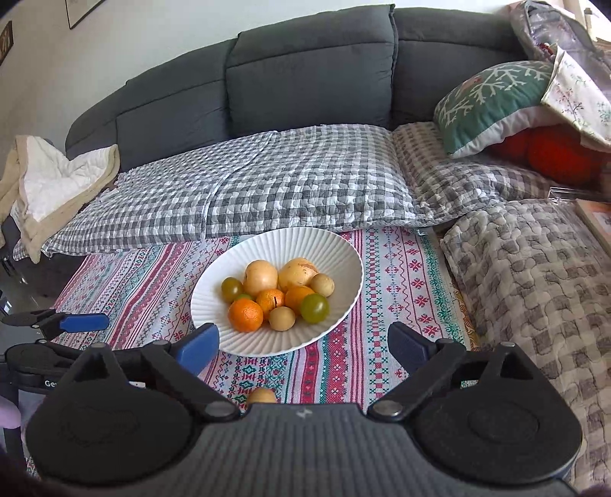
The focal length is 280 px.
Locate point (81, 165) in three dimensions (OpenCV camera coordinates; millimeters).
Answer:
(-1079, -459, 1017)

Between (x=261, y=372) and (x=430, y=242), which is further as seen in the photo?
(x=430, y=242)

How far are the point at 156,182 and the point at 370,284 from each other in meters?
0.66

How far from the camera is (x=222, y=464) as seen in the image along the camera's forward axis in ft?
0.13

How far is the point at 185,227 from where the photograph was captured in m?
0.51

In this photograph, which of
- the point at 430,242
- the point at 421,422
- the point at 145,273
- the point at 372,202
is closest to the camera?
the point at 421,422

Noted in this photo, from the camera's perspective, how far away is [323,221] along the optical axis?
43.5 centimetres

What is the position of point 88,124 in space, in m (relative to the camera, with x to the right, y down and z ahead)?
(-1.146, -0.720, 1.058)

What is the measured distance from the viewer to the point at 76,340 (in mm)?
362

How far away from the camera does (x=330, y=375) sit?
265 millimetres

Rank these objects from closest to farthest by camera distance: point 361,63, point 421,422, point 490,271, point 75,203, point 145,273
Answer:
1. point 421,422
2. point 490,271
3. point 145,273
4. point 361,63
5. point 75,203

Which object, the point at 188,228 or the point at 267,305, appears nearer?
the point at 267,305

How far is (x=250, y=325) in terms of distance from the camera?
28.6 centimetres

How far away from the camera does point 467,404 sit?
51 millimetres

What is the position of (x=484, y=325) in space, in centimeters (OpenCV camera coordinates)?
(19.7, 7.2, 25.8)

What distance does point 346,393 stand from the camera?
0.798 feet

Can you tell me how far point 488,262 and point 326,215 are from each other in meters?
0.25

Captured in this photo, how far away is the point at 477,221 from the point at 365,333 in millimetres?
208

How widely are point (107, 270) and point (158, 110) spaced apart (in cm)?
77.8

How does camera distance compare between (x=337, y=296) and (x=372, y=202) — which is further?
(x=372, y=202)

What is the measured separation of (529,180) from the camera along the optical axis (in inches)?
13.46

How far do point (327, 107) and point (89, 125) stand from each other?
125.2 centimetres

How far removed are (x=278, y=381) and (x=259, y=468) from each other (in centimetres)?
24.9
